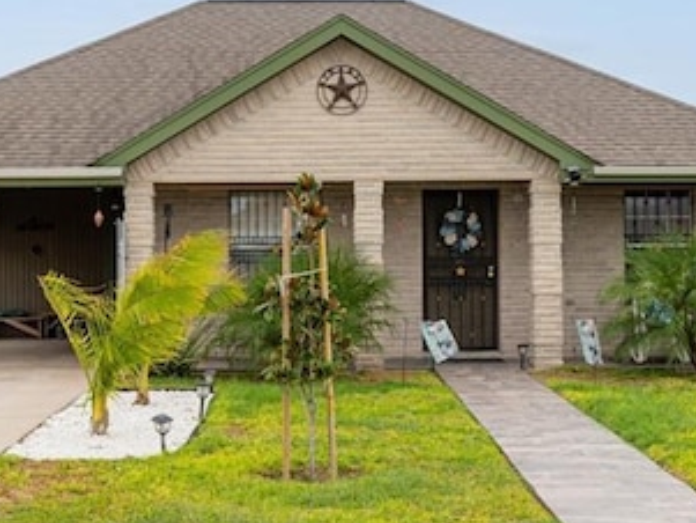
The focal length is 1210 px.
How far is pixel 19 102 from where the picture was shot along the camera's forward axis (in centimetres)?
1873

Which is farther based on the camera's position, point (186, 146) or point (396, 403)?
point (186, 146)

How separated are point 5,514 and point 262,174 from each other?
8666 millimetres

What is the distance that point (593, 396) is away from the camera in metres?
13.7

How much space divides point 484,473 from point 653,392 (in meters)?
5.39

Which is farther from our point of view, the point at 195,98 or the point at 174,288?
the point at 195,98

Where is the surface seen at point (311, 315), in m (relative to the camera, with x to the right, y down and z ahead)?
(-0.29, 0.42, 9.45)

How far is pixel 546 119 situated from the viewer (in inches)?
715

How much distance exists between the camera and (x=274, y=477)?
30.6 feet

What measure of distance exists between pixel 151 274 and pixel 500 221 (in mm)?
7218

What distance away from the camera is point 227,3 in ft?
77.8

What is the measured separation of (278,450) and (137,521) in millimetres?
2630

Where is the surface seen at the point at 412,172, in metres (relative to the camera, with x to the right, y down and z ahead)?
(0.87, -1.20, 16.30)

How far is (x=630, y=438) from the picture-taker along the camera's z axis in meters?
11.0

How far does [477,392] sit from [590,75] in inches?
314

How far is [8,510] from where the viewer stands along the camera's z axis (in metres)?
8.23

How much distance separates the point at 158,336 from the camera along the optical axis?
11.9 metres

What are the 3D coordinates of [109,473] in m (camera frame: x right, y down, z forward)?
(-1.86, 1.65, 9.49)

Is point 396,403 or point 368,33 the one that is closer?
point 396,403

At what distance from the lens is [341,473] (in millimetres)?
9473

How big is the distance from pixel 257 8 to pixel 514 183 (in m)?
8.20
